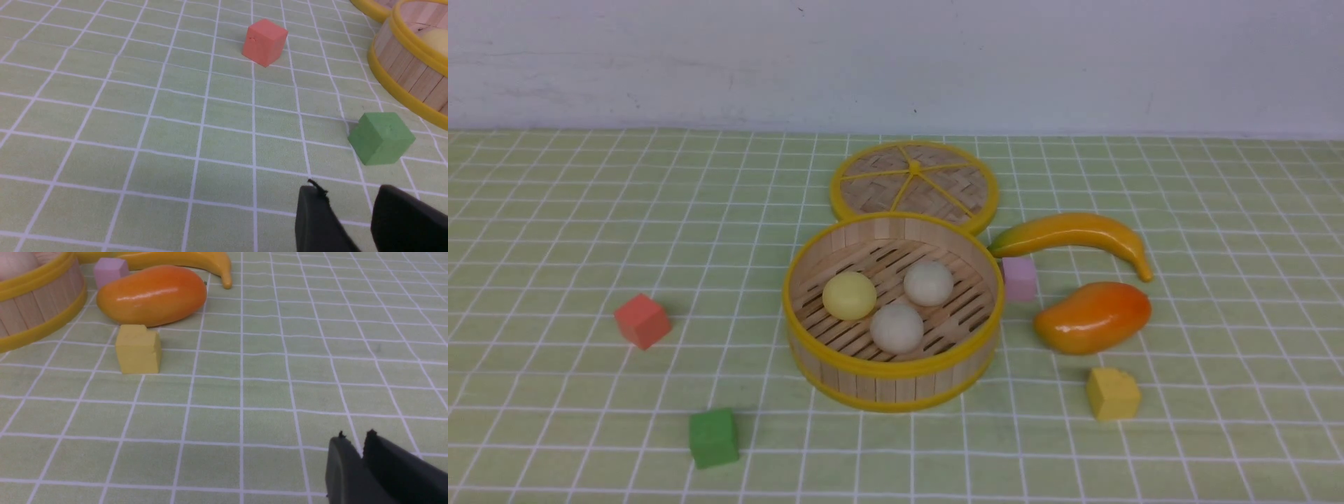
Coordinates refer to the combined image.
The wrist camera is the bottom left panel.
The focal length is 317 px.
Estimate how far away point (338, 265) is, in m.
0.521
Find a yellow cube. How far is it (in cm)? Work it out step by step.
Location: (138, 349)
Edge pixels: (138, 324), (138, 374)
Size in pixels = 374 - 324 = 50 px
True size ≈ 4.9 cm
Distance = focal length × true size / size in pixels = 317 × 4.9 / 50 = 31.1 cm
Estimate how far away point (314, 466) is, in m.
0.250
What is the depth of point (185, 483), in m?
0.235
